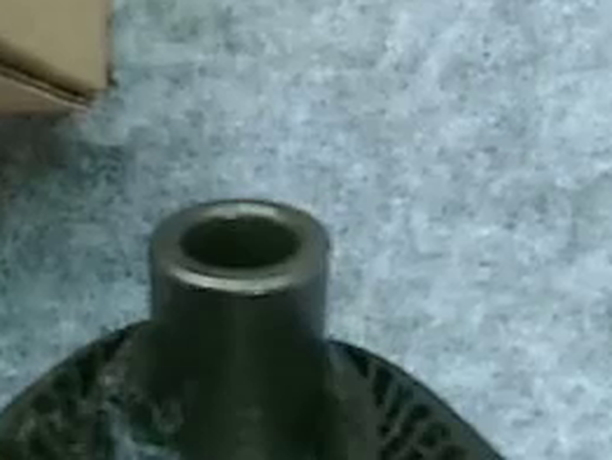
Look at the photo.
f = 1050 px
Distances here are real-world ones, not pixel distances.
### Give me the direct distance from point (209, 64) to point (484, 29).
Approx. 4.1 centimetres.

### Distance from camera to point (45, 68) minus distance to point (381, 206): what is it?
Approx. -2.0 centimetres.

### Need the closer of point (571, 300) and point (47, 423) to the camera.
Point (47, 423).

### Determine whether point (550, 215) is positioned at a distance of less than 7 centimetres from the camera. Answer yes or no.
No.

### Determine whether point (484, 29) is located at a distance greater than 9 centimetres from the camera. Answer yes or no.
Yes.

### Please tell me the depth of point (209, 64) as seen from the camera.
Approx. 15.7 centimetres.

